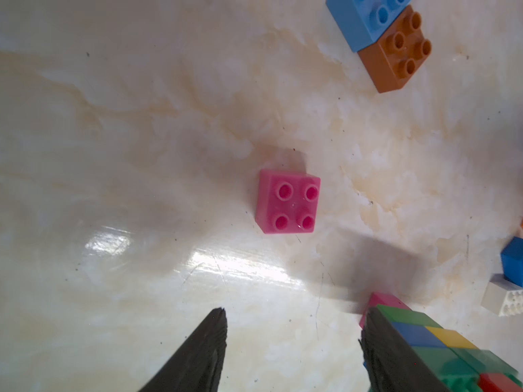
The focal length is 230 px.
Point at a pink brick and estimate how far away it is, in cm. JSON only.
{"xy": [288, 201], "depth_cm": 12.3}
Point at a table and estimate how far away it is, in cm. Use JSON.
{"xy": [106, 140], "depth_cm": 10.2}
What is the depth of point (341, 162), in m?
0.156
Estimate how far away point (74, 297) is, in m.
0.110
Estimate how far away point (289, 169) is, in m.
0.141
